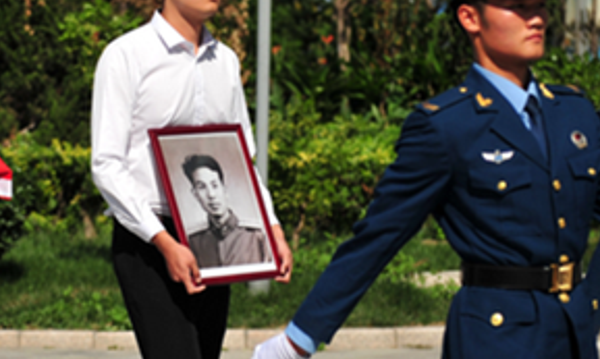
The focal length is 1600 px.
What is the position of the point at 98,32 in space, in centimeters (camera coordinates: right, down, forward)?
(-224, -164, 1776)

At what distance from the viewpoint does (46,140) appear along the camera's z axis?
1790 centimetres

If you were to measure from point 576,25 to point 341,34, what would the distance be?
9.67 metres

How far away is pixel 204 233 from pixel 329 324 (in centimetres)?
98

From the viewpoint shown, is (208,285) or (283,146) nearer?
(208,285)

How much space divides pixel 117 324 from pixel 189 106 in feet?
22.3

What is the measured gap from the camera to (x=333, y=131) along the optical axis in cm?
1631

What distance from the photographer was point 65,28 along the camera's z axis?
17.9m

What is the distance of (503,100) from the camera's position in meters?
4.24

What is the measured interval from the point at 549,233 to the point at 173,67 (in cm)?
162

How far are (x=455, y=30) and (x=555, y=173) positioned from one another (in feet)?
52.5

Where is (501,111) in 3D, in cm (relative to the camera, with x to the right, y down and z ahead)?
(52, -18, 421)

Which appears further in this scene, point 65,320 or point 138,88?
point 65,320

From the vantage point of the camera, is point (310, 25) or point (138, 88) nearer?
point (138, 88)

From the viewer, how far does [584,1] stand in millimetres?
35739

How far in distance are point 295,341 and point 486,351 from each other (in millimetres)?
487

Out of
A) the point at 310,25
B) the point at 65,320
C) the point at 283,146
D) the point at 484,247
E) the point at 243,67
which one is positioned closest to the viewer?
the point at 484,247

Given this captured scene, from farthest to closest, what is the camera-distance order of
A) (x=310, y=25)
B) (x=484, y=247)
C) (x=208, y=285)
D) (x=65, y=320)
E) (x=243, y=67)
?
(x=310, y=25)
(x=243, y=67)
(x=65, y=320)
(x=208, y=285)
(x=484, y=247)

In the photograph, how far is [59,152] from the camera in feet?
52.5

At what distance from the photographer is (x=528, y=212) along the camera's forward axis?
414 centimetres

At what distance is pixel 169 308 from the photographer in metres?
5.14

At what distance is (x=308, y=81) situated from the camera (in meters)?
20.2

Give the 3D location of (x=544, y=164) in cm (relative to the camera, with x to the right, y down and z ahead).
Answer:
(63, -4, 421)
